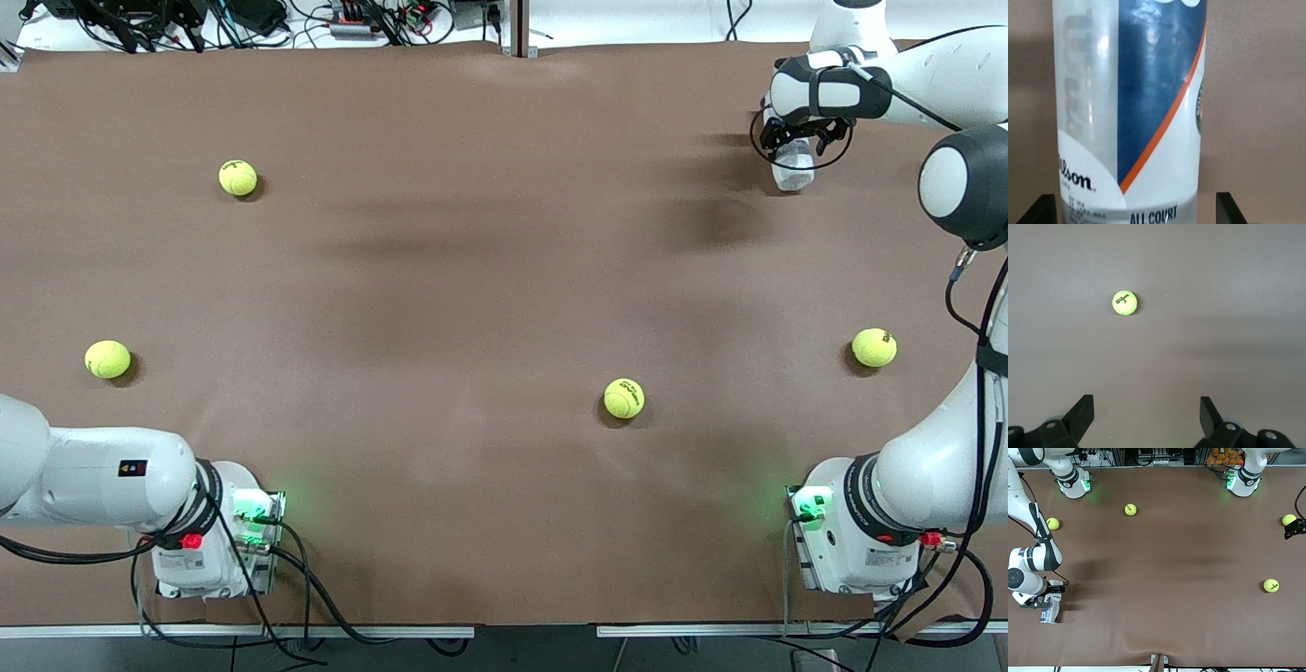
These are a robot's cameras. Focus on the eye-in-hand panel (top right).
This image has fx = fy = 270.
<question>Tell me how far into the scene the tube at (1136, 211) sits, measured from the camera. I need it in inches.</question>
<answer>~4.5 inches</answer>
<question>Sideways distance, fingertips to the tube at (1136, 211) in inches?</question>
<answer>0.1 inches to the right</answer>
